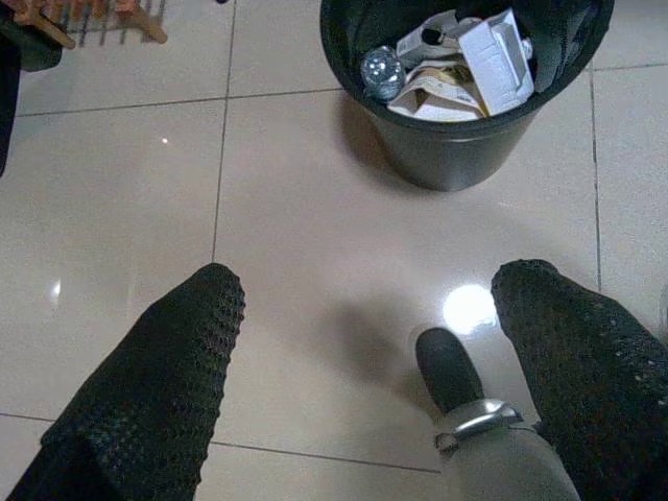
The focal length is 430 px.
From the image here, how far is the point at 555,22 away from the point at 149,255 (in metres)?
0.652

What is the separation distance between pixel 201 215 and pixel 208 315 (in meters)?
0.644

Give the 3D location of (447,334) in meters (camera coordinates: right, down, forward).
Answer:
(0.150, 0.111, 0.578)

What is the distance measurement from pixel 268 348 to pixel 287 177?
0.263m

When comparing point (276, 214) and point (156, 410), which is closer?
point (156, 410)

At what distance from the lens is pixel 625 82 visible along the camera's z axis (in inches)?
23.44

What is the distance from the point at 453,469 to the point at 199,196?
1.892ft

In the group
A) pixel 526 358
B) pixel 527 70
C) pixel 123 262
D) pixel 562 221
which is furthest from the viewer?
pixel 123 262

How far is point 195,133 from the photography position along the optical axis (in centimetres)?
70.9

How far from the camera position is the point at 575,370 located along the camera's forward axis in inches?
2.73

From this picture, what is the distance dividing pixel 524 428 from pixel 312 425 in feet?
1.331

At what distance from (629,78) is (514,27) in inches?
9.56

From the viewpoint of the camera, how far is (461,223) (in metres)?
0.616

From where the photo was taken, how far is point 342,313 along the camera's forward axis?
0.620 meters

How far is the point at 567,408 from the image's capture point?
7.2 centimetres

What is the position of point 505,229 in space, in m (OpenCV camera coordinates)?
(0.242, -0.035, 0.605)

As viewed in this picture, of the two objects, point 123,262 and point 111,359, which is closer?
point 111,359

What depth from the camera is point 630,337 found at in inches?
2.54

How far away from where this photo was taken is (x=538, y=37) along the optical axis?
1.564 feet

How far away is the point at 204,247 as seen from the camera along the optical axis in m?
0.683

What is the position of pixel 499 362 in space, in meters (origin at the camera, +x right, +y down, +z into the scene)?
(0.227, 0.153, 0.590)

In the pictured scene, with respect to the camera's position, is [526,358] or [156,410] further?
[526,358]

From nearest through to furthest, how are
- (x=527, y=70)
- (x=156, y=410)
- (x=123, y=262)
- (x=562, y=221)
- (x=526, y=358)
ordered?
(x=156, y=410) < (x=526, y=358) < (x=527, y=70) < (x=562, y=221) < (x=123, y=262)
